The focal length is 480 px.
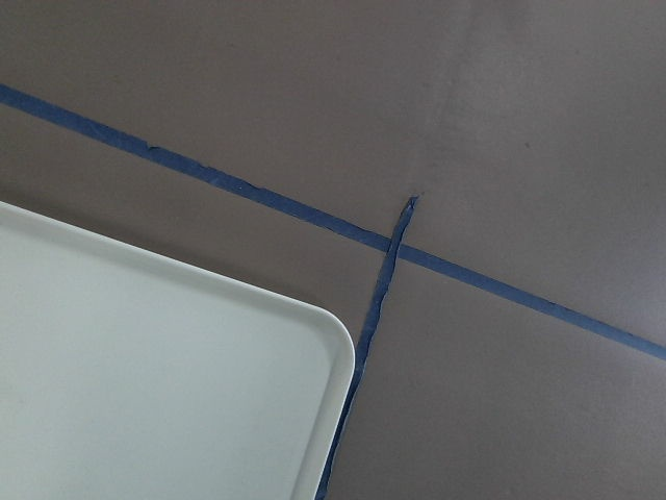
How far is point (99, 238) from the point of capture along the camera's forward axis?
267 millimetres

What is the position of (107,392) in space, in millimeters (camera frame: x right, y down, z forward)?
(-126, 78, 270)

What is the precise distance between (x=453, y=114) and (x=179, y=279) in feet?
0.719

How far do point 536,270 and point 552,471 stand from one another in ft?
0.495

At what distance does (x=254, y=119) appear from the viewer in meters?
0.302

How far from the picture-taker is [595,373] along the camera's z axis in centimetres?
37.7

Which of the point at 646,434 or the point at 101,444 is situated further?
the point at 646,434

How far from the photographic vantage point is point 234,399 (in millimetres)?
290

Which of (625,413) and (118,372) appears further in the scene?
(625,413)

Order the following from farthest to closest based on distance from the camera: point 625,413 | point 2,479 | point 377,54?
point 625,413, point 377,54, point 2,479

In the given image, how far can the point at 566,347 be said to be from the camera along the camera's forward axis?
369 millimetres

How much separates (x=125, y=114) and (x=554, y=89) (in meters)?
0.310

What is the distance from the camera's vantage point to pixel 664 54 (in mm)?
413

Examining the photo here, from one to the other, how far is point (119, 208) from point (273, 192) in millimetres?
90

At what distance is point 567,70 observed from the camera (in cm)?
37.9

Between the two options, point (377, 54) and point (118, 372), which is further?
point (377, 54)

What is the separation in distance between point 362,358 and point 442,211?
0.116 m

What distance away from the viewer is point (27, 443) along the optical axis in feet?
0.843

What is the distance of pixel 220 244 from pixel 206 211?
0.021 m

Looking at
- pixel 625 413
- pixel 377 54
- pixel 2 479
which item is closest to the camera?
pixel 2 479

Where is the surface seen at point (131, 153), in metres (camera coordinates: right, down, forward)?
(-0.117, -0.057, 0.280)

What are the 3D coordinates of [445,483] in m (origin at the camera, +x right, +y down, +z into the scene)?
(0.078, 0.160, 0.334)

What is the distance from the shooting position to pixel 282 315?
0.983 ft
